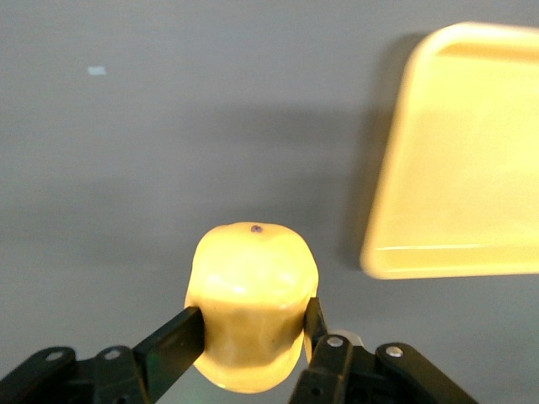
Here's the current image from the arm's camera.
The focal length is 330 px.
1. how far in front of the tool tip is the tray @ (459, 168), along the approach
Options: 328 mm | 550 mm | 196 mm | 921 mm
196 mm
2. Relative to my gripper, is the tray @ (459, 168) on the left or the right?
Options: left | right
right
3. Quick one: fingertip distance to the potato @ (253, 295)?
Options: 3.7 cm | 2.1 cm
3.7 cm
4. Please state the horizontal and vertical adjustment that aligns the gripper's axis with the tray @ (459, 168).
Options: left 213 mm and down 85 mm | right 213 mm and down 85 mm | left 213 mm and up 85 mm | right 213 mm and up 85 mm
right 213 mm and up 85 mm
